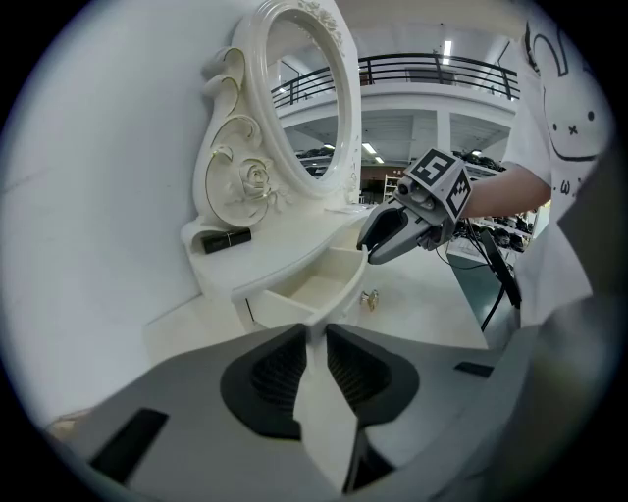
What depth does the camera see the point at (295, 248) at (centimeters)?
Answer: 20.0cm
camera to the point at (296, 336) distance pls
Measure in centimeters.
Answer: 8.4cm
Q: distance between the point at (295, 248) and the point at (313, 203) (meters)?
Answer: 0.250m
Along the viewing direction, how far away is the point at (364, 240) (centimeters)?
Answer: 22.7cm
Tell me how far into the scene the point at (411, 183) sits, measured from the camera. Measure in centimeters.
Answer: 18.3cm
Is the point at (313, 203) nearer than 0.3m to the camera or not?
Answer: nope
